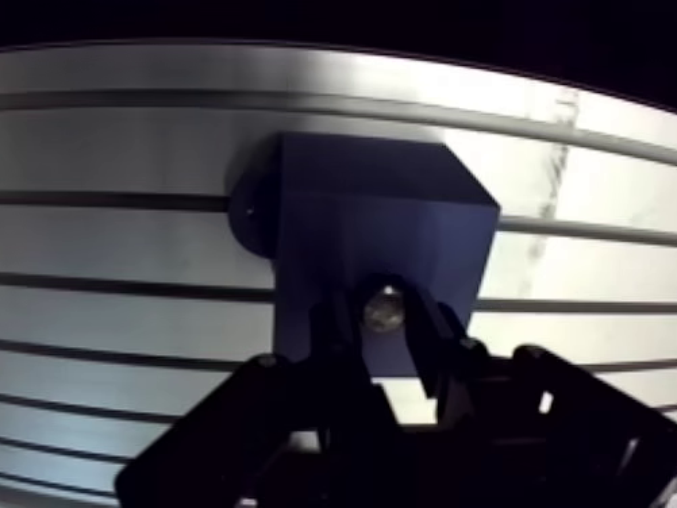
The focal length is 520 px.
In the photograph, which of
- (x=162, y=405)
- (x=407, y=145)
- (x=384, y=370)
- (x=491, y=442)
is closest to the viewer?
(x=491, y=442)

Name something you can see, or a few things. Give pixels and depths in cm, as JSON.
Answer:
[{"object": "dark blue block", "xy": [381, 230], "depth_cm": 17.2}]

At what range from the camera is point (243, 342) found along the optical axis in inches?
10.90

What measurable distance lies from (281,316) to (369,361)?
3.9 centimetres

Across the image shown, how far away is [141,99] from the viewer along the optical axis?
0.21 meters

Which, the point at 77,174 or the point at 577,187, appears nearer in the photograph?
the point at 77,174

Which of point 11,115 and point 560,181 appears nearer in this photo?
point 11,115

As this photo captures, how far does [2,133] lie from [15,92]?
2.2 centimetres

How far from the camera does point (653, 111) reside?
23.0 centimetres

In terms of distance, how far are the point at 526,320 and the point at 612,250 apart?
2.60 inches

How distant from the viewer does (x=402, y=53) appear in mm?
215

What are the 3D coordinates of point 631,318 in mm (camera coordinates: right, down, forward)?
(192, 41, 298)

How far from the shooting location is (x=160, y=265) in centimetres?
24.9

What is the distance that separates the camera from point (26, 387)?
284 mm

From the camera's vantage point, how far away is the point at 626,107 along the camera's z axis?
228 millimetres

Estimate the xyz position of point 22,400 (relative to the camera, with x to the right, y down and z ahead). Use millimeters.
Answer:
(-211, 100, 293)

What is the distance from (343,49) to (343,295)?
10.8 cm

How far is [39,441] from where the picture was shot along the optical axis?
310 mm
